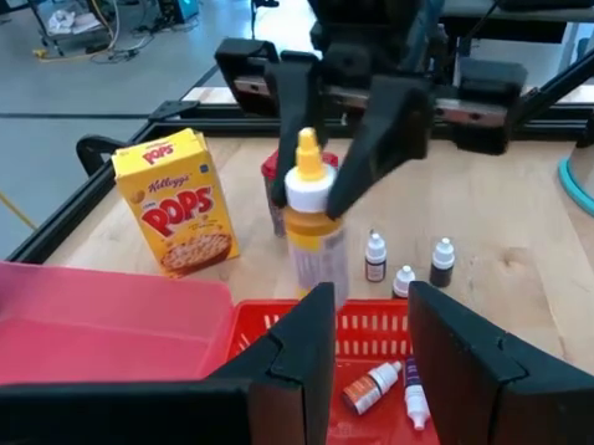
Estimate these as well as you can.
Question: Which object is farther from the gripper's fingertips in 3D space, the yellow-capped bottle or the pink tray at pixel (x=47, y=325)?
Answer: the pink tray

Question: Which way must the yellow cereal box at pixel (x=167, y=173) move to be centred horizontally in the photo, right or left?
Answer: right

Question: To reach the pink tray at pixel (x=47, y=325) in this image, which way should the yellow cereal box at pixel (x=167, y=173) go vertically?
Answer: down

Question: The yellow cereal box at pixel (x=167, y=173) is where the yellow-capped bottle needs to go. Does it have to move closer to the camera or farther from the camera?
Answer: farther

